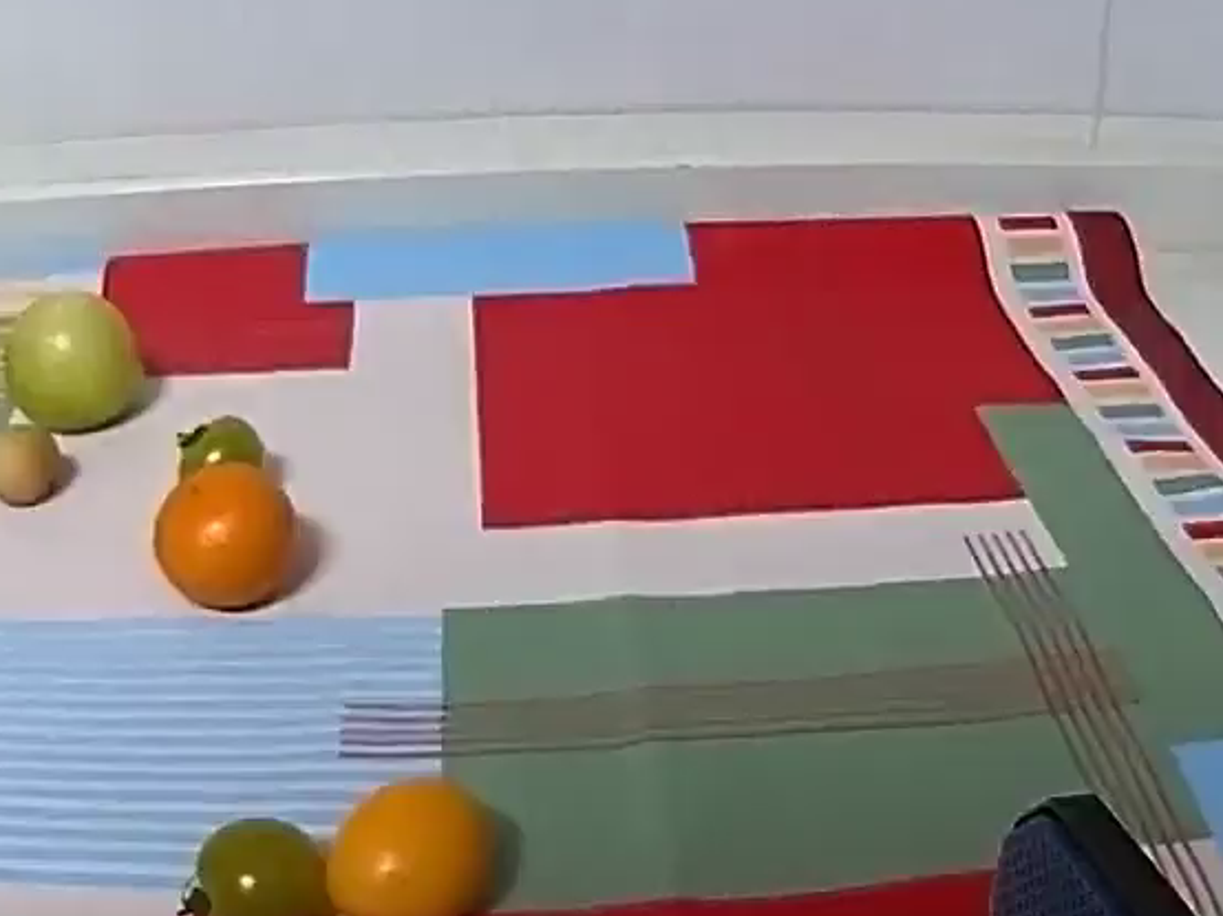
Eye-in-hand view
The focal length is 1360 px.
The width of the orange fruit near (x=224, y=528) is 40mm.
Weighing the green tomato near (x=261, y=877) against the orange fruit near (x=224, y=528) for camera distance, the nearer is the green tomato.
The distance from the orange fruit near (x=224, y=528) to the green tomato near (x=261, y=877) is 119mm.
